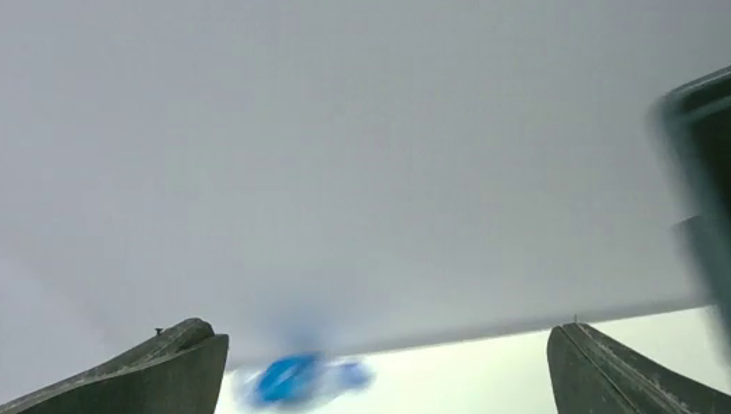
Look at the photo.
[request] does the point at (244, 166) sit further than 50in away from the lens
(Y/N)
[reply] N
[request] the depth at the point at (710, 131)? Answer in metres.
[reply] About 0.337m
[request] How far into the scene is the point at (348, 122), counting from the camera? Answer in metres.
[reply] About 0.581m
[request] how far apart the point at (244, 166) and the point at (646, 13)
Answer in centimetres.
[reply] About 39.9cm
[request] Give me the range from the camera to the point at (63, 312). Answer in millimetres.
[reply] About 890mm
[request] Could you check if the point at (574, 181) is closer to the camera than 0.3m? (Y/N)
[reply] N
